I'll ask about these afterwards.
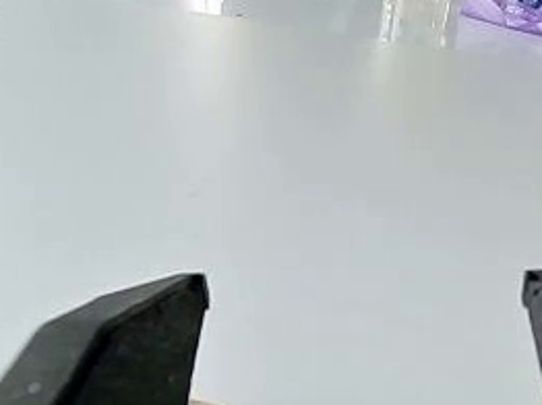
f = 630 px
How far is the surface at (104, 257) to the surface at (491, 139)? 21.5 cm
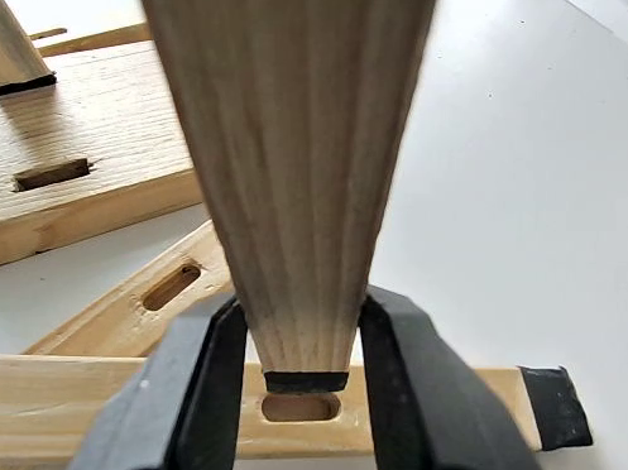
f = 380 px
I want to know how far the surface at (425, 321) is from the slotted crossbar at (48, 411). 11.9 cm
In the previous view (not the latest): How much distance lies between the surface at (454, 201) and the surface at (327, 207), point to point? 6.0 cm
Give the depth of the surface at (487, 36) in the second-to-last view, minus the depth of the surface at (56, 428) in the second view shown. 41.3 cm
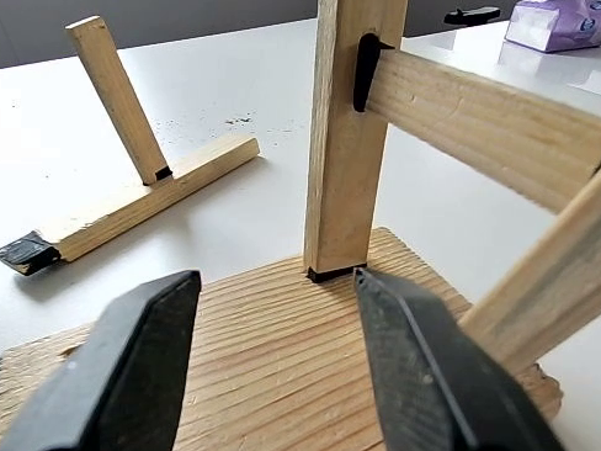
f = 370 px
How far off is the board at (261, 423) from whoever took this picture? 14.7 cm
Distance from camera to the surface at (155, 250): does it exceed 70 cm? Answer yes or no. no
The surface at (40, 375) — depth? 16.5 cm
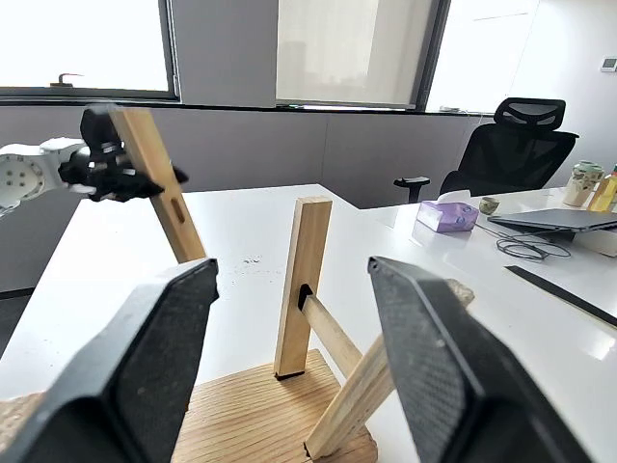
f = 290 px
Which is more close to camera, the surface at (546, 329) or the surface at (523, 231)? the surface at (546, 329)
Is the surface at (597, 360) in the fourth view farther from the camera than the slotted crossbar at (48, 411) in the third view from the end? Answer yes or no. yes
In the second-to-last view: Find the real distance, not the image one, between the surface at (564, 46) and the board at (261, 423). 71.0 cm
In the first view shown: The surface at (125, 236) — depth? 23.9 cm
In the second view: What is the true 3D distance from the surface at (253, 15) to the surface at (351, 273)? 4.2 cm
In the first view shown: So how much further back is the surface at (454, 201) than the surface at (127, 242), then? 4.0 cm
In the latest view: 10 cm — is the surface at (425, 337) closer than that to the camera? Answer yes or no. yes
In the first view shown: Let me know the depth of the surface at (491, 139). 33.6 cm
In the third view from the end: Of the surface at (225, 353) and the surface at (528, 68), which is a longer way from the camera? the surface at (528, 68)
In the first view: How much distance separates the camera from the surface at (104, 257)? 22.7 cm
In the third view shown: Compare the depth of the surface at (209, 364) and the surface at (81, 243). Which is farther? the surface at (81, 243)
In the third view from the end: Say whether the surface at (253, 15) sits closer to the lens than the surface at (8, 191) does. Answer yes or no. yes
